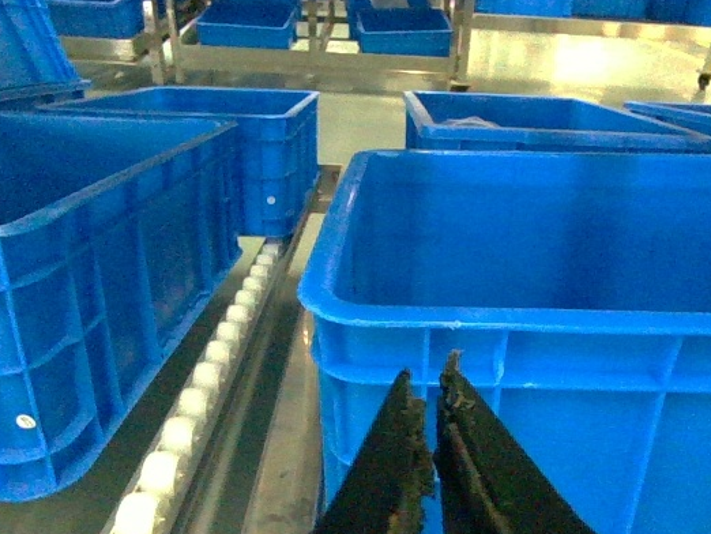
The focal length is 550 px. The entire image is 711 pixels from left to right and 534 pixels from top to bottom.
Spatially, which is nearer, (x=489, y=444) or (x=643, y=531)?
(x=489, y=444)

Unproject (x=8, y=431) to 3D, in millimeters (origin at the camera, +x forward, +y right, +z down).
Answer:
(314, -192, 92)

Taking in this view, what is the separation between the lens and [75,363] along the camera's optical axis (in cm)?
33.8

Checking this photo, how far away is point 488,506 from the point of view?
0.067 meters

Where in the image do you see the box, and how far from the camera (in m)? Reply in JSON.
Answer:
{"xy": [578, 338], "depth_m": 0.202}

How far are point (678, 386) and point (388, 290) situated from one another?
357 mm

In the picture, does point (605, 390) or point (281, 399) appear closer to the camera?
point (605, 390)

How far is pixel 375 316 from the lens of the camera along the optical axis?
0.203 meters

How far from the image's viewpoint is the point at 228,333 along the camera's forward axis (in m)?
0.539

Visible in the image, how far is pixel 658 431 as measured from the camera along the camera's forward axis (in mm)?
217

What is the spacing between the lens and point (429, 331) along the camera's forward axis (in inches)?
8.00

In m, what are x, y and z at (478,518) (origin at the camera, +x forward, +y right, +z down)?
(0.069, 0.016, 0.032)

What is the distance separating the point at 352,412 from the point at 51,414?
19.8 centimetres

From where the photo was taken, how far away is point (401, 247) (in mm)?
531

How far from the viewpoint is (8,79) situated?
2.953ft

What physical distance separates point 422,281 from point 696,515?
0.334m

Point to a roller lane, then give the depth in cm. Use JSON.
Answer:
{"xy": [195, 406], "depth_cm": 43.2}

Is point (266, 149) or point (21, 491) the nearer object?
point (21, 491)

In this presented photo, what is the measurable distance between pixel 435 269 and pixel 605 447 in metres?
0.325
